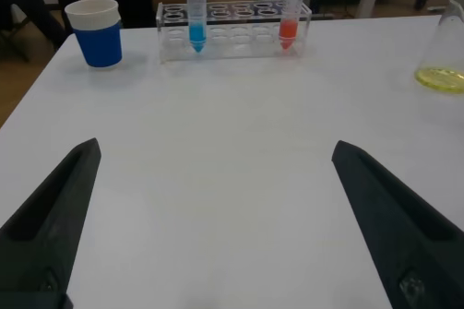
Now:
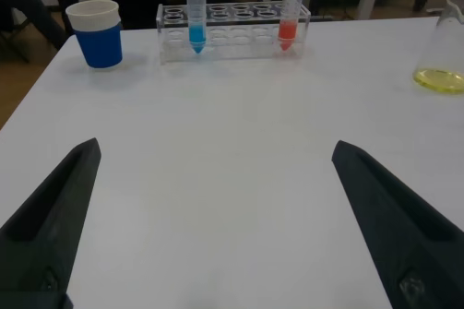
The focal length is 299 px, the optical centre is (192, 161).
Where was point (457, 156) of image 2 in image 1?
[459, 156]
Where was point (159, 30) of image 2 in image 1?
[158, 29]
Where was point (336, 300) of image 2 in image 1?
[337, 301]
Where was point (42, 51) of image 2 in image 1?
[42, 49]
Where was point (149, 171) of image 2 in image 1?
[149, 171]
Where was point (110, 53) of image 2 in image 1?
[109, 52]
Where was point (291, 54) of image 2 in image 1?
[292, 53]
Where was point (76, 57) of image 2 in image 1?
[75, 56]
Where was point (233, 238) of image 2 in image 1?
[234, 239]
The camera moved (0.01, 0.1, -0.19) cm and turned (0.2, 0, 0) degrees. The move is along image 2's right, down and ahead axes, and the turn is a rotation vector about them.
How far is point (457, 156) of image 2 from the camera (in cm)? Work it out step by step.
Match in image 1: (459, 156)
Lens distortion: small
Without the rotation = (459, 156) rotated by (-0.2, 0, 0) degrees = (459, 157)
Shift in x = 459 - 457 = 2 px, too small to triangulate
Depth ~ 31.6 cm
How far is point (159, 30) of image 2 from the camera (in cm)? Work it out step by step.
Match in image 1: (158, 29)
Lens distortion: small
Without the rotation = (158, 29) rotated by (-0.2, 0, 0) degrees = (158, 30)
Shift in x = 158 - 159 = -1 px, too small to triangulate
Depth ~ 46.6 cm
